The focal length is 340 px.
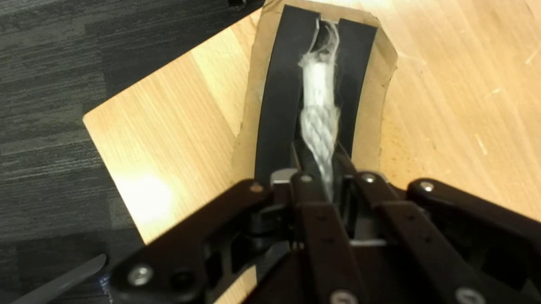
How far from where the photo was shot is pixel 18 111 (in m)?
1.209

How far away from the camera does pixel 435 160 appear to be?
0.941ft

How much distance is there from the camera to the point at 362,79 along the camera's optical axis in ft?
0.688

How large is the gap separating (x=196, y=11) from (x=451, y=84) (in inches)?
38.09

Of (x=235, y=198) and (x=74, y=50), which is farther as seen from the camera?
(x=74, y=50)

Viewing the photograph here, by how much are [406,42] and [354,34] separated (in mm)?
95

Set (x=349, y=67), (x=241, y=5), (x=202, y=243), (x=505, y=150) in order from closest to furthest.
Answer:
(x=202, y=243) → (x=349, y=67) → (x=505, y=150) → (x=241, y=5)

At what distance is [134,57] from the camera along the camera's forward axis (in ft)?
3.653

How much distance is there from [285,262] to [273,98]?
0.462ft

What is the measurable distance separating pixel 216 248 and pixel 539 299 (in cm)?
8.6

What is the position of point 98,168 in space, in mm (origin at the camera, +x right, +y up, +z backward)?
(-598, -57, -1154)

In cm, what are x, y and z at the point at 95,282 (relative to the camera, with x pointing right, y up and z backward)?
(-62.2, -46.3, -117.7)

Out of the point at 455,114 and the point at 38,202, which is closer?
the point at 455,114

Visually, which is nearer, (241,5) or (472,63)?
(472,63)

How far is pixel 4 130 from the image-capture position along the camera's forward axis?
1.220 m

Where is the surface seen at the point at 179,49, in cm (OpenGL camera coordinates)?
(-29.3, 33.1, -108.2)

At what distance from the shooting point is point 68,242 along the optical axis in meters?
1.185

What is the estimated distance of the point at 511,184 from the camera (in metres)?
0.279

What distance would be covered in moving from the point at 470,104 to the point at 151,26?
3.484ft

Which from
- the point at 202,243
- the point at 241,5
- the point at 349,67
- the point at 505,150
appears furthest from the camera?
the point at 241,5

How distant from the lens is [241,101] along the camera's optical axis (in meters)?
0.310

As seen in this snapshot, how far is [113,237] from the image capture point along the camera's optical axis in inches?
45.69

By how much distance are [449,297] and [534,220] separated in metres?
0.056
